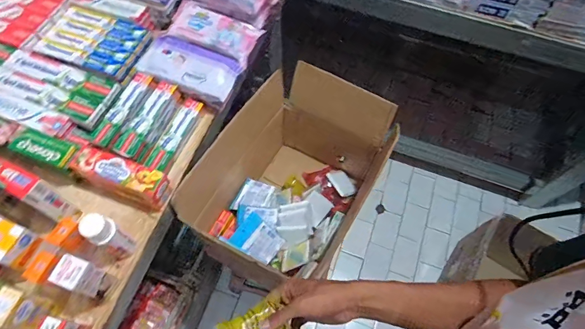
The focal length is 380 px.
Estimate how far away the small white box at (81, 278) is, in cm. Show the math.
Edge pixels: (55, 265), (111, 289)
Real size ≈ 8.9 cm
Apparent size = sqrt((111 - 55)^2 + (289 - 265)^2) = 61 px
Distance from the camera = focal length * real size / apparent size = 380 * 8.9 / 61 = 55.4 cm
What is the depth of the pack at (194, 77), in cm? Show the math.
Edge pixels: (147, 48), (232, 89)
Real size ≈ 18.5 cm
Apparent size = sqrt((232 - 147)^2 + (89 - 48)^2) = 94 px
Distance from the camera = focal length * real size / apparent size = 380 * 18.5 / 94 = 74.8 cm
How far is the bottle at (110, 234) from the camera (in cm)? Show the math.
Edge pixels: (78, 222), (136, 244)
Real size ≈ 9.4 cm
Apparent size = sqrt((136 - 78)^2 + (244 - 222)^2) = 62 px
Distance from the camera = focal length * real size / apparent size = 380 * 9.4 / 62 = 57.6 cm
